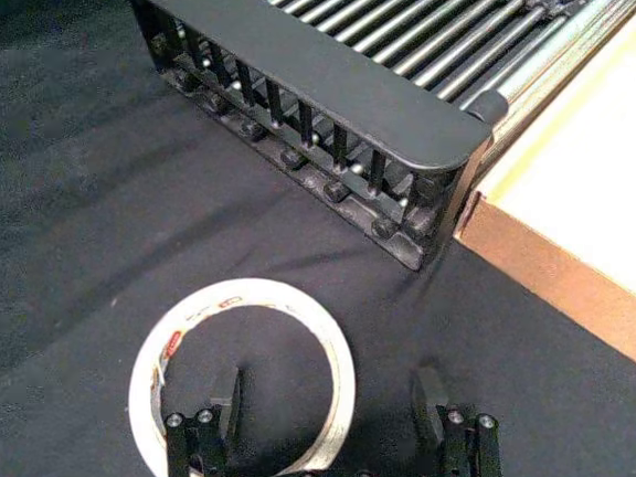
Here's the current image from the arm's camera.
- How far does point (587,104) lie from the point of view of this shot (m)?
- 0.263 m
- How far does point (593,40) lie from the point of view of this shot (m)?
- 0.214 m
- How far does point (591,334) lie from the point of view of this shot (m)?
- 0.191 m
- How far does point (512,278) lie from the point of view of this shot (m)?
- 0.207 m
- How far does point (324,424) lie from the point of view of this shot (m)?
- 0.175 m
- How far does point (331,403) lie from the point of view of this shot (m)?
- 0.178 m
